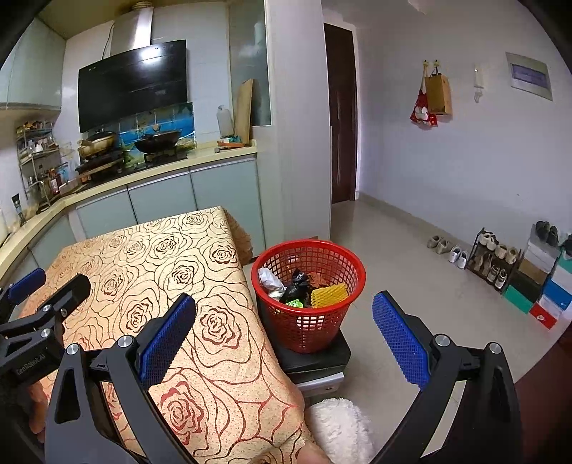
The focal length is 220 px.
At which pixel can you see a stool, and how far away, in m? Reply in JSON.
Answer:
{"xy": [314, 356], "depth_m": 0.417}

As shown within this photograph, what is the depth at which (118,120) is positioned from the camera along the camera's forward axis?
1.10m

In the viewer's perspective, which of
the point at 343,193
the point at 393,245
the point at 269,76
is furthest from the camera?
the point at 343,193

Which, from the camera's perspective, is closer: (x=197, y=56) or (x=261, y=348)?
(x=261, y=348)

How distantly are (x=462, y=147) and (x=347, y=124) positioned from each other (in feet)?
3.98

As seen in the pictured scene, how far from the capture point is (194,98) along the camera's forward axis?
1.31 metres

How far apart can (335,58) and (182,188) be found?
1.94 m

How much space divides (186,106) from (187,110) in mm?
36

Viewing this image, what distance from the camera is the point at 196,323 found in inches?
11.14

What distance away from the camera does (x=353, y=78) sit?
1815 millimetres

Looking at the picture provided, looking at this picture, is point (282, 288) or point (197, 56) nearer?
point (282, 288)

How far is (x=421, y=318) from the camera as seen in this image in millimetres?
978

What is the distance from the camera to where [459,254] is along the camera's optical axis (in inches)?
51.06

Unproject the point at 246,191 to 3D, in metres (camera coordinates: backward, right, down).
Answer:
(-1.260, -0.220, -0.252)

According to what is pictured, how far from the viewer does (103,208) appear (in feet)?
2.92

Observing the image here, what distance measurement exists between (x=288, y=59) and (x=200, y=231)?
0.86m

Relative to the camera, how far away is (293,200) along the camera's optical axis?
3.668 ft

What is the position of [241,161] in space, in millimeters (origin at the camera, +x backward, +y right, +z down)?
(-1172, -239, -410)
